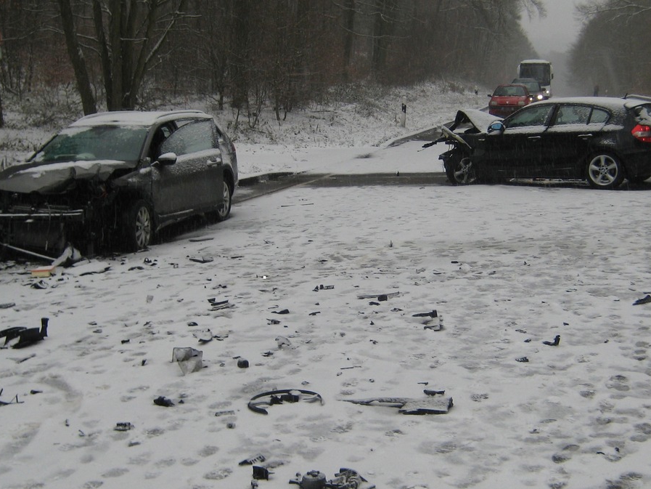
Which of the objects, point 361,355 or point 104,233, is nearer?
point 361,355

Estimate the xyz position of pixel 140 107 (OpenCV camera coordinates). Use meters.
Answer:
(-7.32, -5.40, 27.58)

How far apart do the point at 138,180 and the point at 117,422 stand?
5.48m

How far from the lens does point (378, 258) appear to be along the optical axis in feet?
27.9

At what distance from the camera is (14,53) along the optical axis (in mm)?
29560

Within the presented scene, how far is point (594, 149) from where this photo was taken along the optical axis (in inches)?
523

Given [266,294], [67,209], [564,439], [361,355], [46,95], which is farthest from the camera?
[46,95]

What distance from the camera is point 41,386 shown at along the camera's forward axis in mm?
4796

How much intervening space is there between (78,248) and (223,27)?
21.5 m

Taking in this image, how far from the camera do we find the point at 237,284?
7.46 m

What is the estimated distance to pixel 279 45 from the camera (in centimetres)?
2822

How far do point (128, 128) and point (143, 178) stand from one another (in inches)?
46.1

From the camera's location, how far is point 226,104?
1183 inches

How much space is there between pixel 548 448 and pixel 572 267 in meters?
4.33

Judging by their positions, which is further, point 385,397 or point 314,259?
point 314,259

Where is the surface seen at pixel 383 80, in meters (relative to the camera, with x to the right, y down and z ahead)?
(3.75, -10.63, 45.76)

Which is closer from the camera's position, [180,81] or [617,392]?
[617,392]

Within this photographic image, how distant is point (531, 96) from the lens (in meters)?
35.6

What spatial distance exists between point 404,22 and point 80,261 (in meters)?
47.8

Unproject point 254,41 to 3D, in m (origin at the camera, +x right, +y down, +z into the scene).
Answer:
(-2.85, -8.11, 28.07)

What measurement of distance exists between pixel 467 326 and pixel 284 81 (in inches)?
970

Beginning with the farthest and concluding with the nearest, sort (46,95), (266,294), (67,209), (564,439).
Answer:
(46,95) → (67,209) → (266,294) → (564,439)

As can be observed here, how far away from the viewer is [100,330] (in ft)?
19.7
